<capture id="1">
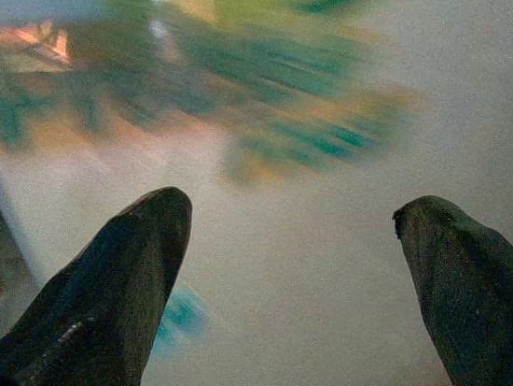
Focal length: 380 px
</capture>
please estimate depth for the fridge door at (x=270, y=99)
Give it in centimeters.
18.3 centimeters
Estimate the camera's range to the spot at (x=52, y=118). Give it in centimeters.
16.1 centimeters
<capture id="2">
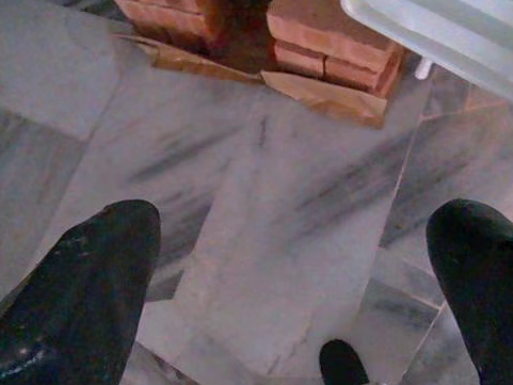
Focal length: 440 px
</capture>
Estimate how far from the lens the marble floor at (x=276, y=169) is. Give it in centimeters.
77.6 centimeters
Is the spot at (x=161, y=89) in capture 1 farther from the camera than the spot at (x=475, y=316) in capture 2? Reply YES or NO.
YES
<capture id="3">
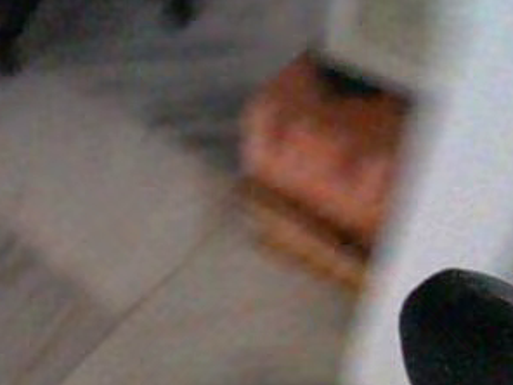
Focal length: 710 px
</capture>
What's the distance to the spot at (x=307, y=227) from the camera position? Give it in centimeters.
90.5 centimeters
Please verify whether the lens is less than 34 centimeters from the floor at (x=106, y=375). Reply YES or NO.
NO
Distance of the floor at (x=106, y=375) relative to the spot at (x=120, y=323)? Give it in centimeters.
7.2 centimeters
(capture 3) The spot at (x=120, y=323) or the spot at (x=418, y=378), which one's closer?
the spot at (x=418, y=378)
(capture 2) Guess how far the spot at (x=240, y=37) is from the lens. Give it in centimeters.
85.2 centimeters
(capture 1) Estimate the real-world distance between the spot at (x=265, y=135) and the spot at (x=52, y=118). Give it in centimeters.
9.7 centimeters
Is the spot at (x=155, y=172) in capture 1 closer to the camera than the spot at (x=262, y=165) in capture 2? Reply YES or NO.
YES
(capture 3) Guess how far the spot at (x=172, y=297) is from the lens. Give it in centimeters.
89.4 centimeters
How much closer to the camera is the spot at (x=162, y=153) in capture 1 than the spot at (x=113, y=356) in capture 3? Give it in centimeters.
66.0 centimeters
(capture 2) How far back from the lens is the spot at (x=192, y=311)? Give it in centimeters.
74.1 centimeters
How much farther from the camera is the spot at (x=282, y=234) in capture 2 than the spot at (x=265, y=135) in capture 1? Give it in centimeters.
55.0 centimeters
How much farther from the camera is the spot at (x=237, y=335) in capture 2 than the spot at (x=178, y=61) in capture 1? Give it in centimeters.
55.4 centimeters
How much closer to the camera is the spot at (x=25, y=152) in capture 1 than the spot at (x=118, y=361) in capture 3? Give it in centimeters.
67.4 centimeters
